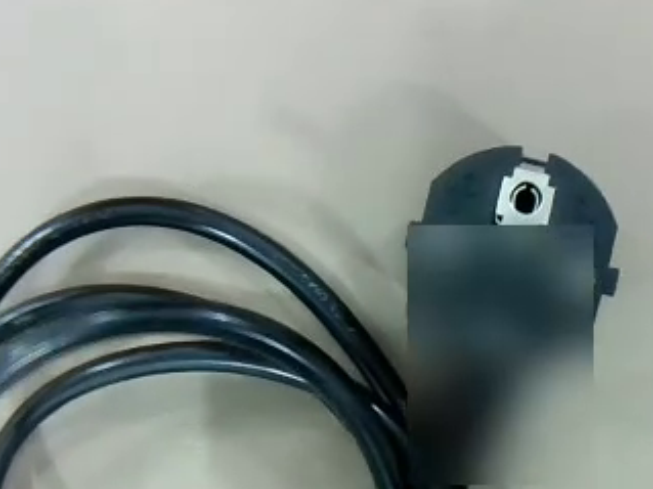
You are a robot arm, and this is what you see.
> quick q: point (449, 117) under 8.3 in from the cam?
yes
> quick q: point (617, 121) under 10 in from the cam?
yes
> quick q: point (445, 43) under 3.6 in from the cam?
no
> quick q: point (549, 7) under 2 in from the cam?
no
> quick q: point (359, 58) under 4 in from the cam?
no
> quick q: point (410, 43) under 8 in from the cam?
yes
